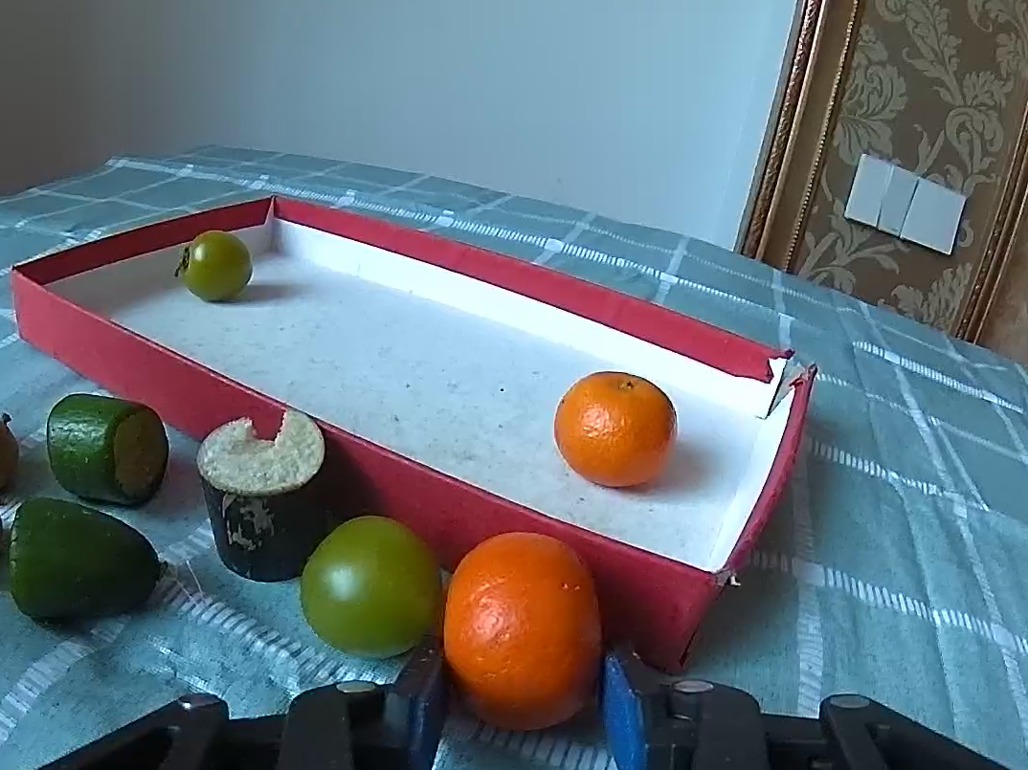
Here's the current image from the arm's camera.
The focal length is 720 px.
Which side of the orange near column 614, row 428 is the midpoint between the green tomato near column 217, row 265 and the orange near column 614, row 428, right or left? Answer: left
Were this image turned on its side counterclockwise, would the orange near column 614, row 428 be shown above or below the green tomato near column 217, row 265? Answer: above
